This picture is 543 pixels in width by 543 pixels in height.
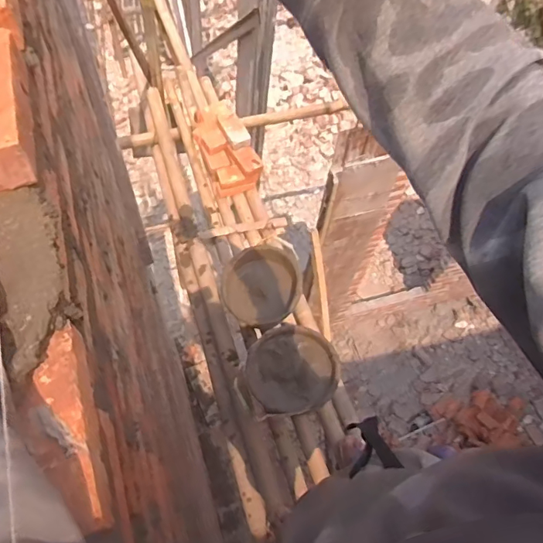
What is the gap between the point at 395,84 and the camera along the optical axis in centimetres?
30.6

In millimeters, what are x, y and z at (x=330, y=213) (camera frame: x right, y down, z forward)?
(276, -272, 2238)

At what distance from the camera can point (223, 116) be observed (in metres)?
1.818

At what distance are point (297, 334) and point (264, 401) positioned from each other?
0.724 ft

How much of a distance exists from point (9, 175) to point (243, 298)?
1.155m

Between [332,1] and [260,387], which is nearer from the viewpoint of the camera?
[332,1]

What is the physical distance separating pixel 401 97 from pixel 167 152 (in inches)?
66.31

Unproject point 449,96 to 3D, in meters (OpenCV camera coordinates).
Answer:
(0.111, -0.109, 0.303)

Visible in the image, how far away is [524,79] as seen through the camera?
0.299 m

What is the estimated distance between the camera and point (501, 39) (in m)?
0.297

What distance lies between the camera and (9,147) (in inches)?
13.65

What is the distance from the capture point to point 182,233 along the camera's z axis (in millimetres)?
1739

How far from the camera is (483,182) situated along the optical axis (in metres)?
0.324

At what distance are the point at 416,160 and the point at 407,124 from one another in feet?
0.087

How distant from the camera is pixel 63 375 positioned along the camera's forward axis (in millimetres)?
332

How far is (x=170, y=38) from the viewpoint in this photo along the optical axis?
207.7cm

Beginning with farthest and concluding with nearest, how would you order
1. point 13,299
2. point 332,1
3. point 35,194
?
point 35,194 > point 13,299 > point 332,1

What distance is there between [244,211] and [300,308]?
0.456 metres

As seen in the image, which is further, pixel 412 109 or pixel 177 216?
pixel 177 216

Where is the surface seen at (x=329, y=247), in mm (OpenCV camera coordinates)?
(294, -122, 2411)

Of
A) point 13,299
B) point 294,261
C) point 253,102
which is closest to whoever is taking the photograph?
point 13,299

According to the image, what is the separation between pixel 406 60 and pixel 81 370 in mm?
307

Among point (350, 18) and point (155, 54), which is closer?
point (350, 18)
